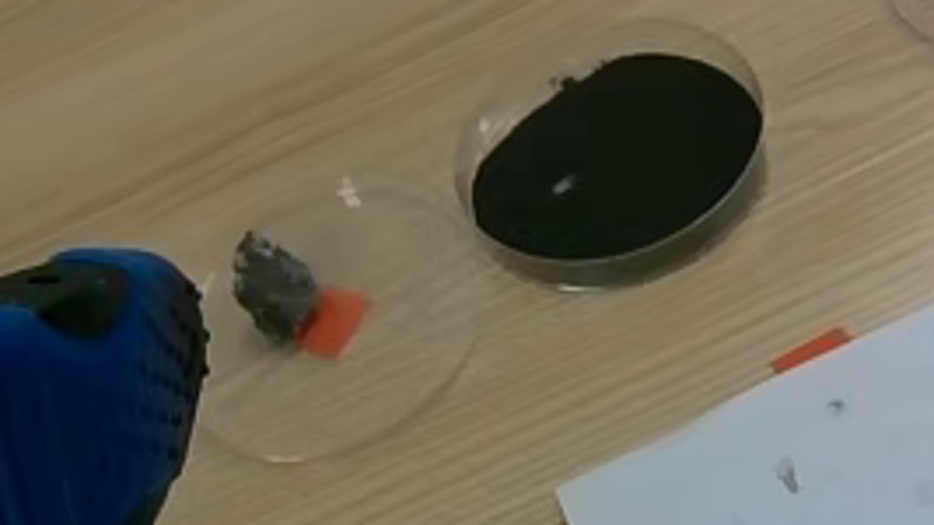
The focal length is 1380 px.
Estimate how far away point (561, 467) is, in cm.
33.7
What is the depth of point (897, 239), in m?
0.352
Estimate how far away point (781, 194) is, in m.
0.370
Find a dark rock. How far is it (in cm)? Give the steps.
Position in the image: (274, 281)
Opposite edges: (234, 248), (306, 320)
Span in pixels = √((306 − 234)² + (320 − 248)²) = 102 px
Actual span ≈ 2.7 cm
Depth = focal length × actual span ÷ span in pixels = 1380 × 2.7 ÷ 102 = 36.5 cm
